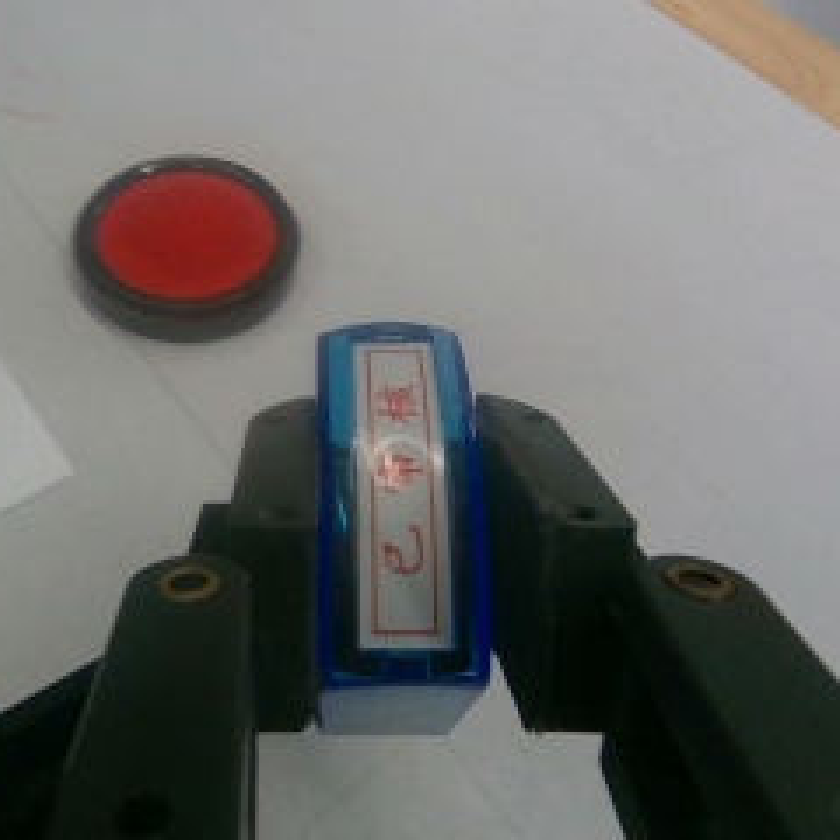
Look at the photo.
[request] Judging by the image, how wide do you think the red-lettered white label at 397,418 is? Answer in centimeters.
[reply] 1.0 cm.
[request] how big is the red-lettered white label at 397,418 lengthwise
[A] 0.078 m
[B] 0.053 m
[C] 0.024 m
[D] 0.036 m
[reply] [D] 0.036 m
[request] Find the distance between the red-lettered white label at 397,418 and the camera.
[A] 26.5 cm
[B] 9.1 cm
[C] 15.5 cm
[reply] [B] 9.1 cm
